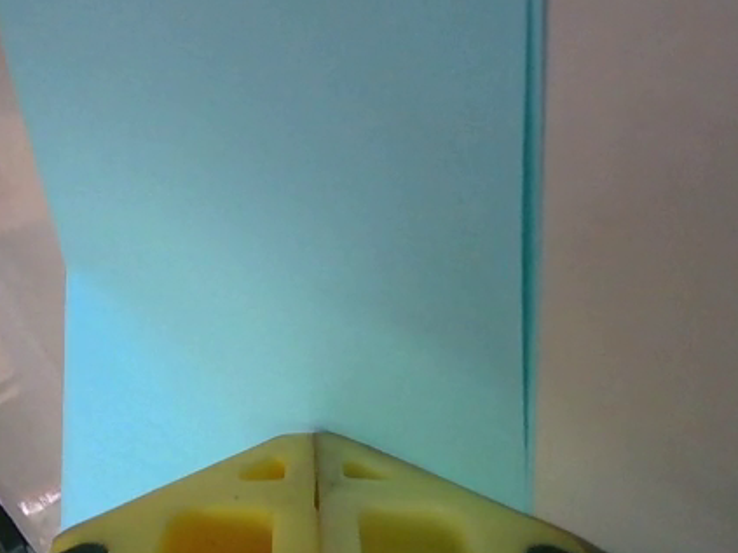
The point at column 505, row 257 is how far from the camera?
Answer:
6.1 cm
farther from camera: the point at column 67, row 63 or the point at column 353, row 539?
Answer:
The point at column 67, row 63
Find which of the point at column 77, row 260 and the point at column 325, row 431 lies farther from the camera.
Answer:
The point at column 77, row 260
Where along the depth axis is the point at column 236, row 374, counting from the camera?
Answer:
10.0 cm
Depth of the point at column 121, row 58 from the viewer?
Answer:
9.0 cm
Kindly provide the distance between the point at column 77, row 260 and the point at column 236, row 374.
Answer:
4.5 cm
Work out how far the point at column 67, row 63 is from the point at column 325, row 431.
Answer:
6.8 cm
